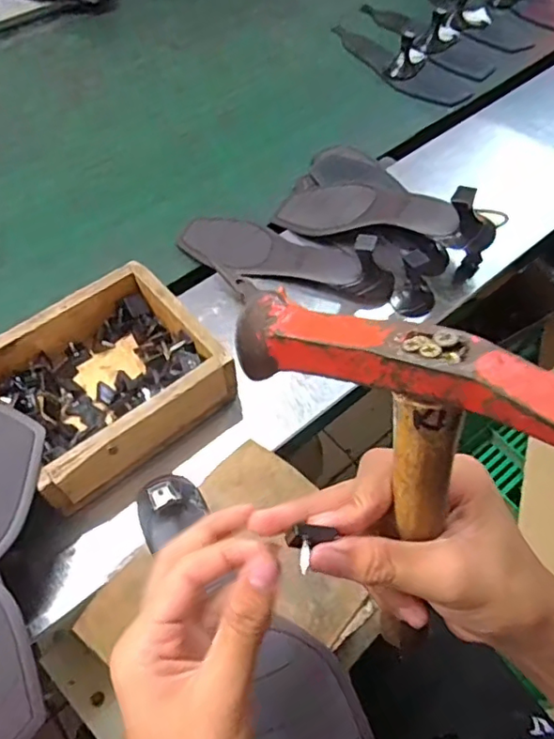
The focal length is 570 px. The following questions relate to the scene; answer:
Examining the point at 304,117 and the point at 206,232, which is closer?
the point at 206,232

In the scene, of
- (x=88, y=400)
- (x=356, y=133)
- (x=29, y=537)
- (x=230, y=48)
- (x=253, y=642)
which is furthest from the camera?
(x=230, y=48)

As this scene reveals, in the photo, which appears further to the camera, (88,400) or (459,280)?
(459,280)

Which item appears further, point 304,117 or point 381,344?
point 304,117

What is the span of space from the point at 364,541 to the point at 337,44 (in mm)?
852

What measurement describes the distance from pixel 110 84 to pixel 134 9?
0.18m

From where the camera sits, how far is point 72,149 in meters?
0.76

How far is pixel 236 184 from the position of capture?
70.8cm

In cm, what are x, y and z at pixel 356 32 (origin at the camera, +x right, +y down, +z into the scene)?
(12.3, -51.8, 89.8)

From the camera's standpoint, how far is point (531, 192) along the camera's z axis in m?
0.68

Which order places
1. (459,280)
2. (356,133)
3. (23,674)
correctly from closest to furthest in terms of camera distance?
1. (23,674)
2. (459,280)
3. (356,133)

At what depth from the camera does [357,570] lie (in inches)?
9.47

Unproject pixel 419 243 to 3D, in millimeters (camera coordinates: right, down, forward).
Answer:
(150, -132, 606)

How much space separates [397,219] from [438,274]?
79mm

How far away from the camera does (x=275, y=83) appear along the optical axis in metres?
0.82

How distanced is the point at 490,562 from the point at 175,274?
47.2 cm

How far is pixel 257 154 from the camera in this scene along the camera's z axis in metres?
0.74

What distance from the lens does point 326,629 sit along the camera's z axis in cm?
39.9

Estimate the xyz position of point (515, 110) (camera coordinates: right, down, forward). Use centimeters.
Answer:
(31.7, -34.3, 76.1)

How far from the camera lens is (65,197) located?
0.72 m

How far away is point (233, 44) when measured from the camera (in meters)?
0.87

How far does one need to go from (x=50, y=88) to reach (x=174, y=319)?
0.50m

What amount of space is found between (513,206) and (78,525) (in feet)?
1.92
